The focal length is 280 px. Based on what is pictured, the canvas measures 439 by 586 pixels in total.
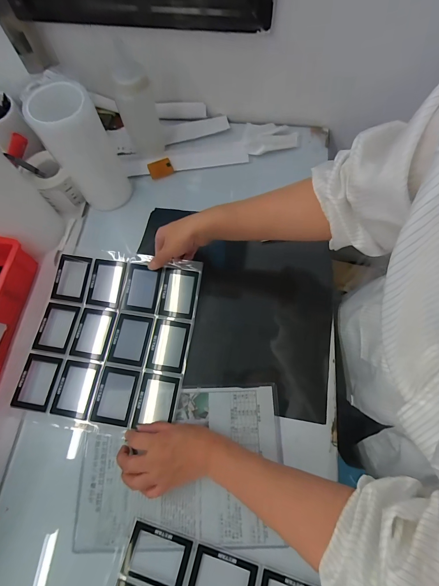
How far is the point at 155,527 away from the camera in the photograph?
0.40 meters

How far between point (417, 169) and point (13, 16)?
712 millimetres

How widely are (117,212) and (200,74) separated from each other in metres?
0.34

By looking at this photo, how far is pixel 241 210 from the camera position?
0.40 m

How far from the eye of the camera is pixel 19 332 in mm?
508

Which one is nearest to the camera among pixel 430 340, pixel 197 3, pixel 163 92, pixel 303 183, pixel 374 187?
pixel 430 340

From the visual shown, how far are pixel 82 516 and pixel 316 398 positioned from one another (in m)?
0.45

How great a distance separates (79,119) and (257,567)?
2.244 ft

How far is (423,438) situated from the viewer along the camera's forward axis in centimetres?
26.3

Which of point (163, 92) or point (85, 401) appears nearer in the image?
point (85, 401)

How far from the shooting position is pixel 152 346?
48.6cm

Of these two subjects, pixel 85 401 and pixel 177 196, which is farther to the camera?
pixel 177 196

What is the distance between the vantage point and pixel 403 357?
0.834 ft

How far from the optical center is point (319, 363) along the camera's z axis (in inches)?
23.90

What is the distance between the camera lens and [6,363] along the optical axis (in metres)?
0.49

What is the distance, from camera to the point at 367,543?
23.5 cm

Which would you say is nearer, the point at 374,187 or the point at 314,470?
the point at 374,187

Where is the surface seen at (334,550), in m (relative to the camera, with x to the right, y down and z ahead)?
(0.100, 0.222, 0.242)

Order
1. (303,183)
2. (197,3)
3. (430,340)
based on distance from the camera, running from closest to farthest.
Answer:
(430,340), (303,183), (197,3)

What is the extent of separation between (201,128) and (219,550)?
0.80m

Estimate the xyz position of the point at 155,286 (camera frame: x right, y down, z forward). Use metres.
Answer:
(-0.116, -0.012, 0.512)

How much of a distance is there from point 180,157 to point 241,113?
0.20 m

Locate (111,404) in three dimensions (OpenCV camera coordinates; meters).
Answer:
(-0.175, 0.180, 0.455)
